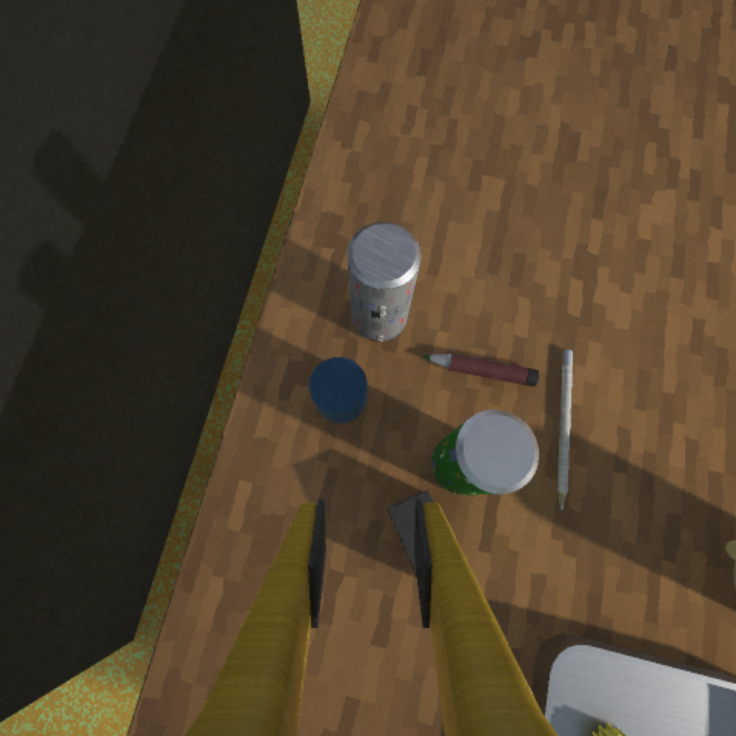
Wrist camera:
From the viewpoint of this photo, point (410, 681) is 414 mm away.
Point (199, 342) lies at a distance from the cylinder at (339, 390) of about 797 mm.
The depth at the cylinder at (339, 390) is 416 mm.
Looking through the camera, the can at (487, 454) is about 324 mm away.
The picture puts the pen at (564, 427) at a depth of 455 mm.
